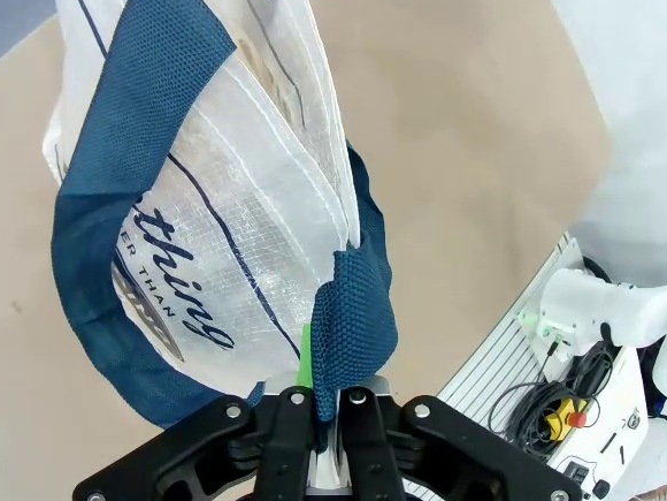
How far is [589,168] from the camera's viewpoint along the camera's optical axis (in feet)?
2.067

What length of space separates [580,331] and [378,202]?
23.13 inches

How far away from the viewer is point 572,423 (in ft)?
2.690

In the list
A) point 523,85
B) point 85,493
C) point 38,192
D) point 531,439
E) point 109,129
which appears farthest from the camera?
point 531,439

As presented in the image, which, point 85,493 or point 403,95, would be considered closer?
point 85,493

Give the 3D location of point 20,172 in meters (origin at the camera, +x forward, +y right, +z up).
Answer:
(0.292, -0.280, 0.072)

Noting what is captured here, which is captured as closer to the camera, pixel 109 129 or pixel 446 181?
pixel 109 129

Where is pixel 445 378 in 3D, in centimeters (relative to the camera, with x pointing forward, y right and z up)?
(50.4, 14.4, -16.4)

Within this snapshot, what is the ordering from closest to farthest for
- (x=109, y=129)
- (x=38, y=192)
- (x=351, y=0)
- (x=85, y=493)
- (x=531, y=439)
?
1. (x=85, y=493)
2. (x=109, y=129)
3. (x=38, y=192)
4. (x=351, y=0)
5. (x=531, y=439)

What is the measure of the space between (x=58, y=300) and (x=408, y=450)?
1.125 feet

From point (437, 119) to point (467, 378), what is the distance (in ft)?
1.690

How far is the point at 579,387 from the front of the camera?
882 millimetres

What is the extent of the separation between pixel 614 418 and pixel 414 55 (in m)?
1.156

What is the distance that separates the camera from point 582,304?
73.3 cm

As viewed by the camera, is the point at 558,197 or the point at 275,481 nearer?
the point at 275,481

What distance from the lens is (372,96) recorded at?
43.1cm

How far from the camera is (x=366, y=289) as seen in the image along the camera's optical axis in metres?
0.127

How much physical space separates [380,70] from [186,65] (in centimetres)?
37.1

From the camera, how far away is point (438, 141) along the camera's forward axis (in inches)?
18.68

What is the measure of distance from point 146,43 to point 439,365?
0.484m

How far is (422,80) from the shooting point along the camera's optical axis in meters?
0.460

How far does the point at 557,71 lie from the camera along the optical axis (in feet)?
1.898

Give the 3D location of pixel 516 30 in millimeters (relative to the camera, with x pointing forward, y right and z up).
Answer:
(533, 278, 340)
